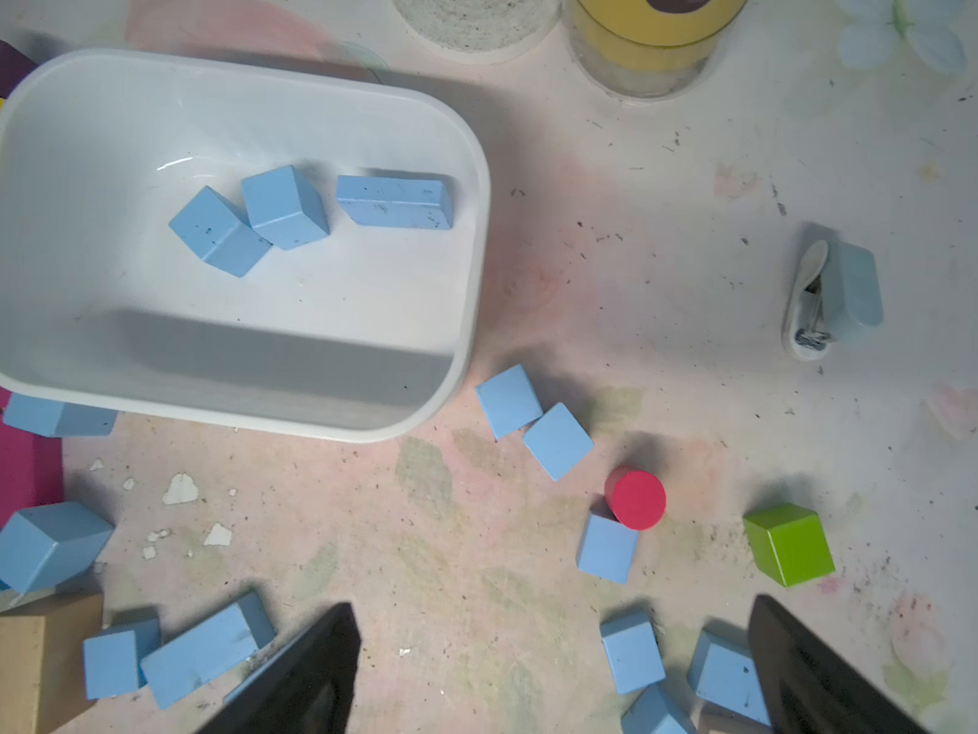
Q1. With the gripper at the image centre, which of its sides is less likely to bump the matte light sky-blue block @ x=234, y=633, left or right?
A1. right

Q2. If you nudge a selection box from the green cube @ x=788, y=541 to the blue cube @ x=209, y=225 on this image using arrow keys, do you press left or right?
A2. left

Q3. If the wrist rolled 180 degrees so the camera is upside down, would the blue brick @ x=67, y=546 show up to the right or left of the green cube @ x=788, y=541?
A3. right

Q4. Scanning the gripper left-to-right across the camera view, does it line up with the blue cube @ x=209, y=225 before or after crossing where it is now?
A4. before

Q5. If a zoomed-in crop is centered on the blue brick @ x=67, y=546 and I want it on the matte light sky-blue block @ x=234, y=633 instead, which way do I slide the crop, left or right?
A5. right

